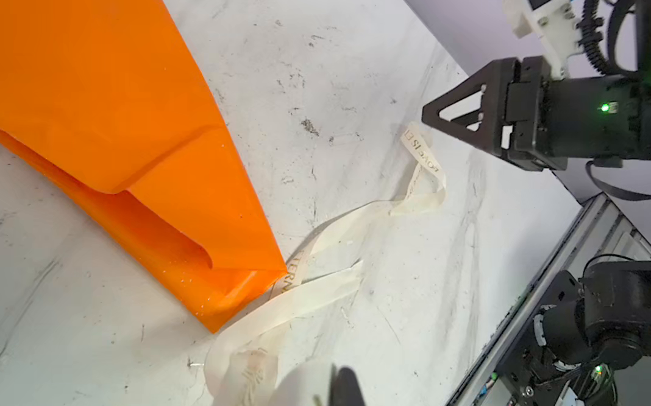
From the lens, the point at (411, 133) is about 59 cm away.
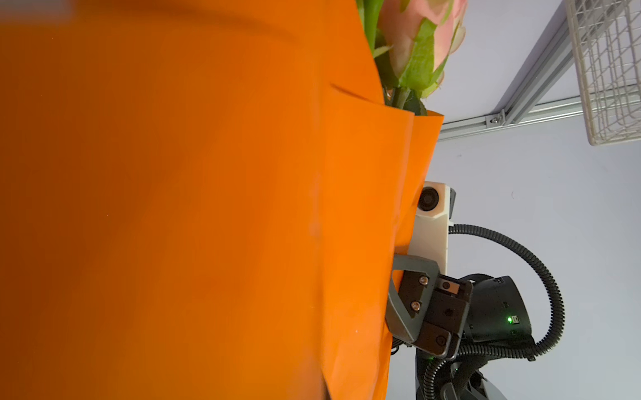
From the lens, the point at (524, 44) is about 43 cm away.
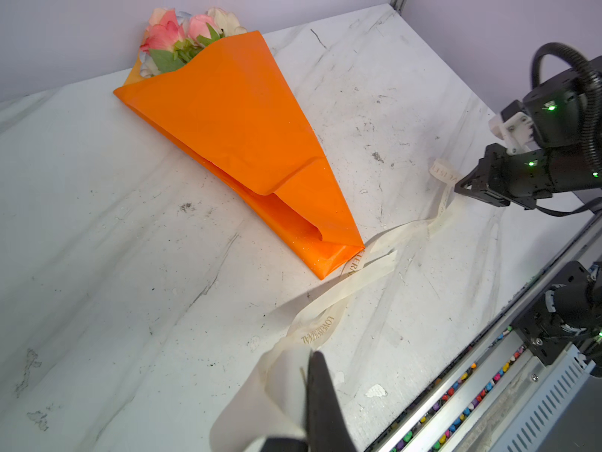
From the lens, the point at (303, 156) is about 42 cm away.
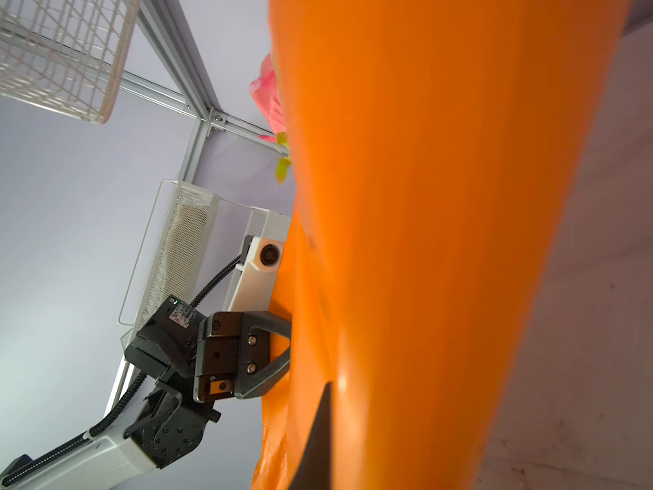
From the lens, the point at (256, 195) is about 71 cm away.
